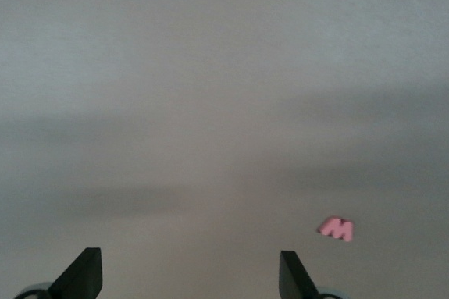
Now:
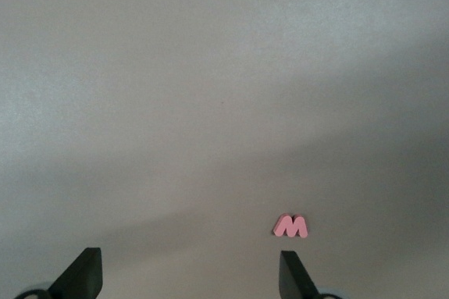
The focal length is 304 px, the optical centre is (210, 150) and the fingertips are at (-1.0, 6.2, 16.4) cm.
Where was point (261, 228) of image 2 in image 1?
[306, 225]
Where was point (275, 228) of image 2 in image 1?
[322, 227]
